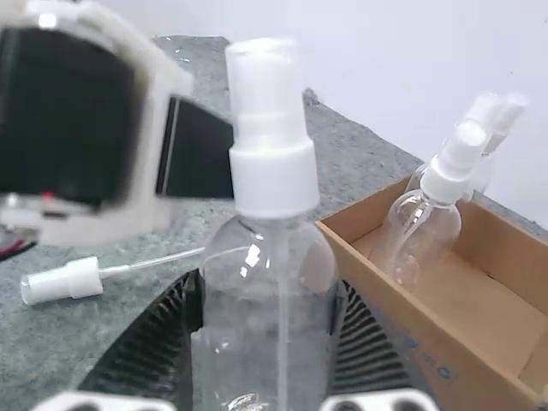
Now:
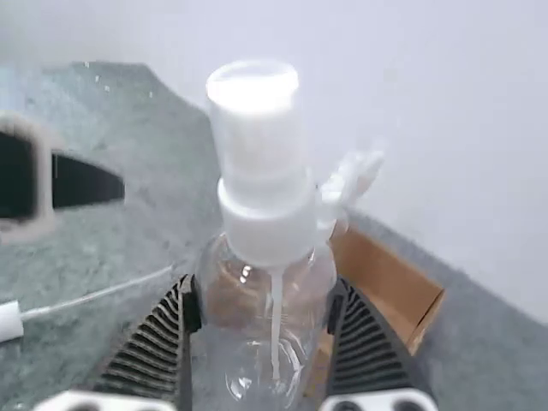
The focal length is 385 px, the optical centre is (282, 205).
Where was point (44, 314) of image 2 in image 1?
[123, 273]
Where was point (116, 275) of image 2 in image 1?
[196, 238]
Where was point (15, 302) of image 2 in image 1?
[94, 259]
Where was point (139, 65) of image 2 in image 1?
[217, 38]
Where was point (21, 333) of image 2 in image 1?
[100, 291]
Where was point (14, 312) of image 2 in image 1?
[93, 269]
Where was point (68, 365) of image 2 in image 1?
hidden
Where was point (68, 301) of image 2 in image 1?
[148, 261]
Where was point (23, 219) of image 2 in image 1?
moved
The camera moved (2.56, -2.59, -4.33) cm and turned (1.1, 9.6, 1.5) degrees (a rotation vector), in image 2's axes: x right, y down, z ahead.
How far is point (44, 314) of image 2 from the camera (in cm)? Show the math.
Match in image 1: (123, 273)
Lens distortion: small
Without the rotation = (123, 273) rotated by (-1.1, -9.6, -1.5) degrees = (42, 293)
Parallax in y = 293 - 314 = -21 px
Pixels from centre = 293 - 205 = 88 px
Depth = (focal length · move down - pixels from centre · move ahead) / parallax = (385 · (-2.59) - 88 · (-4.33)) / (-21) = (-997.15 - (-381.04)) / (-21) = -616.11 / (-21) = 29.3 cm
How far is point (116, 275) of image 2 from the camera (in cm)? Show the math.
Match in image 1: (196, 238)
Lens distortion: small
Without the rotation = (196, 238) rotated by (-1.1, -9.6, -1.5) degrees = (126, 251)
Parallax in y = 251 - 275 = -24 px
Pixels from centre = 251 - 205 = 46 px
Depth = (focal length · move down - pixels from centre · move ahead) / parallax = (385 · (-2.59) - 46 · (-4.33)) / (-24) = (-997.15 - (-199.18)) / (-24) = -797.97 / (-24) = 33.2 cm
